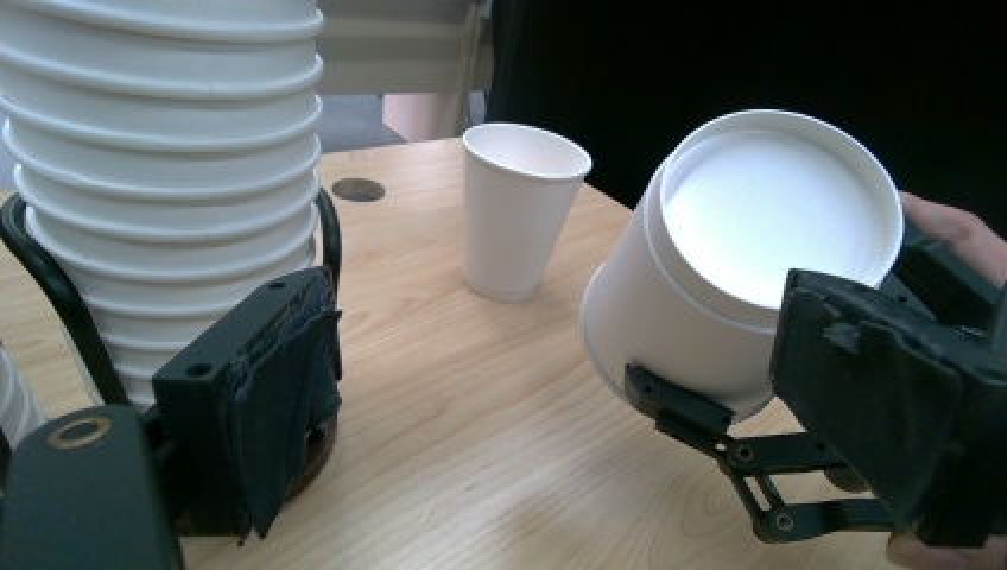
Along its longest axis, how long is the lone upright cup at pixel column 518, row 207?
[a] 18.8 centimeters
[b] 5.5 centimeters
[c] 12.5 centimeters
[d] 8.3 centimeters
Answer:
[c] 12.5 centimeters
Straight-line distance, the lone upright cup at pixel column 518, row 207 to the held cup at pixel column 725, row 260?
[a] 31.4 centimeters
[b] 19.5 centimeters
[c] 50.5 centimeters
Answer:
[b] 19.5 centimeters
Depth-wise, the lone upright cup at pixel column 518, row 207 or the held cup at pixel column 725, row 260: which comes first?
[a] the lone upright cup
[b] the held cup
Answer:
[b] the held cup
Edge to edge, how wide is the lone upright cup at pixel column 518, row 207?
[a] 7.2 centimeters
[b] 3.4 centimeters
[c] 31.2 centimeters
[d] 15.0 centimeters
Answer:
[a] 7.2 centimeters
